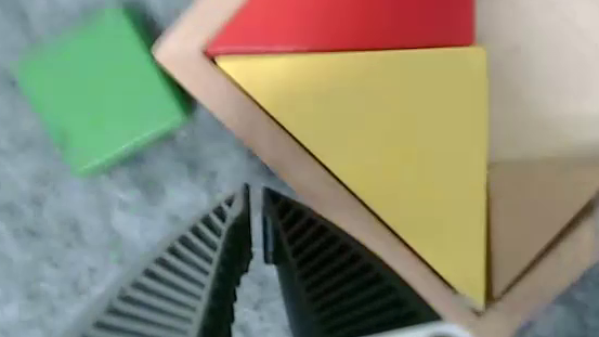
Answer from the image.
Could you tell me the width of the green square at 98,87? Approx. 3.5 cm.
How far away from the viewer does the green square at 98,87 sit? Approx. 13.1 cm.
